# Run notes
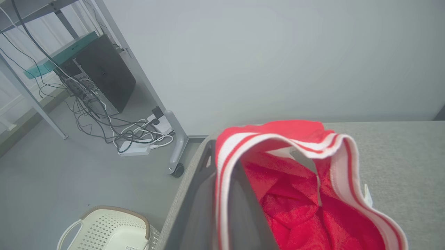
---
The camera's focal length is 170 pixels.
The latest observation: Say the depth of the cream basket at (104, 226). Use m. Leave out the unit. 0.578
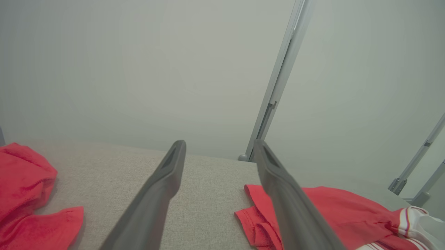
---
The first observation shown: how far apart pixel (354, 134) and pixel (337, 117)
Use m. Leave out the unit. 0.298
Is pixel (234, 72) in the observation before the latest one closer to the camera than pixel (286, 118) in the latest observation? Yes.
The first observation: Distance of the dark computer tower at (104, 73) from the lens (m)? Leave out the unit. 1.149
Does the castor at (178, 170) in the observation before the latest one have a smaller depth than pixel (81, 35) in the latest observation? No.
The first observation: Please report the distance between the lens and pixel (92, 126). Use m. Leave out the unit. 1.173
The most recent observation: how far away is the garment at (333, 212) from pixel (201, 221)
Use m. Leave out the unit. 0.217
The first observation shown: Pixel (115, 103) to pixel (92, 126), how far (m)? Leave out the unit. 0.233
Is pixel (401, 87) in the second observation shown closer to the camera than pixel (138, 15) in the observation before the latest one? No.
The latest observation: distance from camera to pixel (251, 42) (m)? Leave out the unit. 0.577
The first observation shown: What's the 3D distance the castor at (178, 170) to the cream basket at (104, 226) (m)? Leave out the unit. 0.313
